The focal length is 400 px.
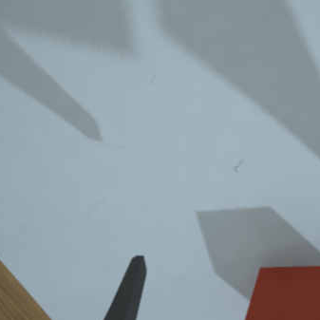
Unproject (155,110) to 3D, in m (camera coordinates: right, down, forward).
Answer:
(-0.001, -0.016, 0.128)

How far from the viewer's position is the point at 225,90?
0.115 m

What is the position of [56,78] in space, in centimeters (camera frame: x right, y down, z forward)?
(-3.2, -2.6, 13.8)

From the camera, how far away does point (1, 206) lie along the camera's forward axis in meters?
0.177

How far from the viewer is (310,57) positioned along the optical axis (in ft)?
0.328

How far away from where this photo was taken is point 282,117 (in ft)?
0.363

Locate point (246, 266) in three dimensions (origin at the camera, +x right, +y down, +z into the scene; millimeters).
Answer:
(31, 38, 141)

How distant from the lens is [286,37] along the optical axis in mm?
101

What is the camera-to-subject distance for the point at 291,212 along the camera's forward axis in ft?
0.404

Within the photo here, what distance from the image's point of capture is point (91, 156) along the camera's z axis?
0.147 m

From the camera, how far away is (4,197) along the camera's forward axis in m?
0.174

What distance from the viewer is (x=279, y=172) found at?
11.9 centimetres
